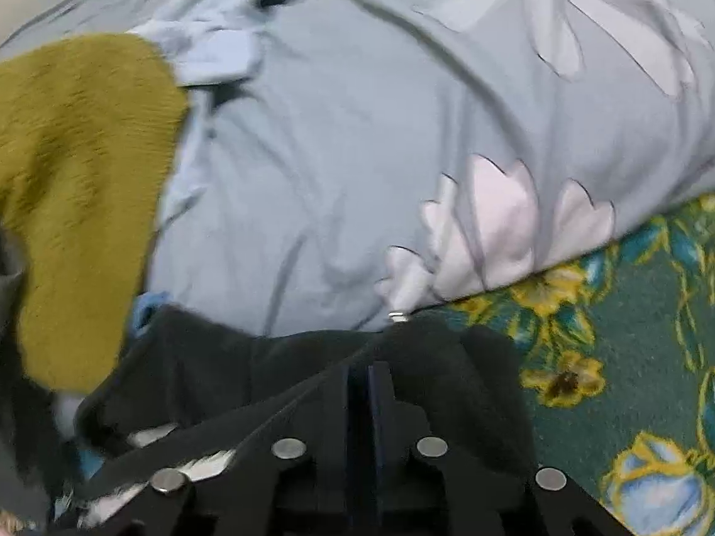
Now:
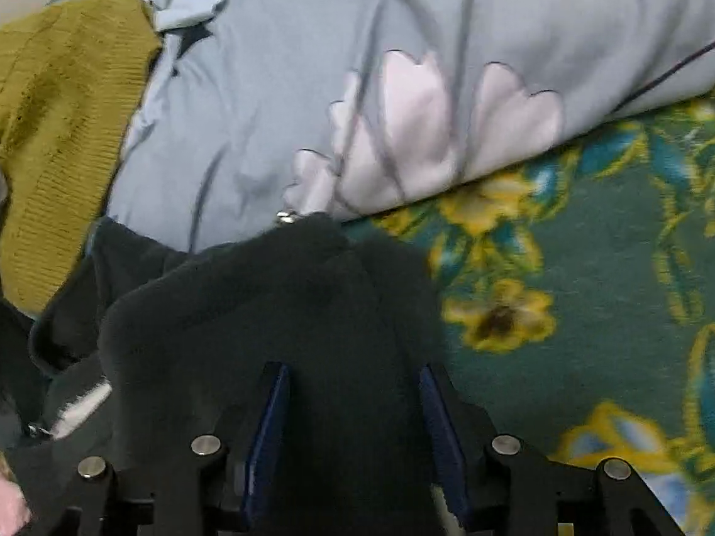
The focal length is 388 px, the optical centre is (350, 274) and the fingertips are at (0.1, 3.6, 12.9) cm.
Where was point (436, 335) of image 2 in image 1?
[520, 400]
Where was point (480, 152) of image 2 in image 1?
[552, 251]
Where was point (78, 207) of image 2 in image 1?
[115, 281]
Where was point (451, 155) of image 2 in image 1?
[530, 255]
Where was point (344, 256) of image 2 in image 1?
[453, 346]
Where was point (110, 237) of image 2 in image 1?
[177, 326]
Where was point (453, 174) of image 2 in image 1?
[529, 269]
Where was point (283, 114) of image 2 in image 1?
[369, 207]
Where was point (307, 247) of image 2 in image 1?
[422, 341]
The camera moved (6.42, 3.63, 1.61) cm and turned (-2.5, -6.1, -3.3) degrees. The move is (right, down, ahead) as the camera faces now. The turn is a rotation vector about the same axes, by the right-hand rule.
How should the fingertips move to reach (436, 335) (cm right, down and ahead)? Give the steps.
In image 1: (520, 400)
Lens distortion: too large to triangulate
Depth ~ 14.6 cm
Right of the camera = (x - centre x) * depth / focal length = (436 - 350) * 14.6 / 388 = 3.2 cm
Down from the camera = (y - centre y) * depth / focal length = (335 - 274) * 14.6 / 388 = 2.3 cm
From the fingertips = (right, down, depth) - fingertips = (3.2, 2.3, 14.6) - (0.1, 3.6, 12.9) = (3.1, -1.3, 1.7) cm
Between the fingers? no
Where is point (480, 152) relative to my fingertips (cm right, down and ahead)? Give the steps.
In image 1: (552, 251)
Lens distortion: too large to triangulate
Depth ~ 14.2 cm
Right of the camera ~ 5.1 cm
Down from the camera ~ -4.8 cm
From the fingertips = (right, down, depth) - fingertips = (5.1, -4.8, 14.2) - (0.1, 3.6, 12.9) = (5.0, -8.4, 1.3) cm
Between the fingers? no
